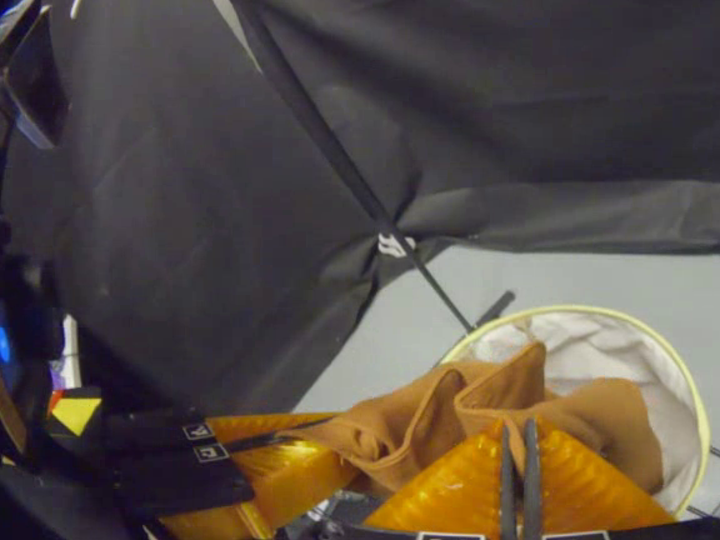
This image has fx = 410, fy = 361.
Question: Depth to the spot at [369, 311], please. Give it in m. Digits only.
Answer: 1.29

Question: Quick one: depth of the spot at [214, 156] (m)? Digits only.
Answer: 1.00

Question: Compute the depth of the spot at [379, 245] in camera coordinates. Give it in m. Digits only.
Answer: 1.21

Question: Which is closer to where the photo was taken from, the spot at [703, 18] or the spot at [474, 76]?
Answer: spot at [703, 18]

Question: Please give distance of the spot at [214, 156] from the spot at [474, 76]. Give it in m. Digits only.
Answer: 0.69

Question: what depth is the spot at [693, 176] at
Give it in m. Digits only.
Answer: 0.68

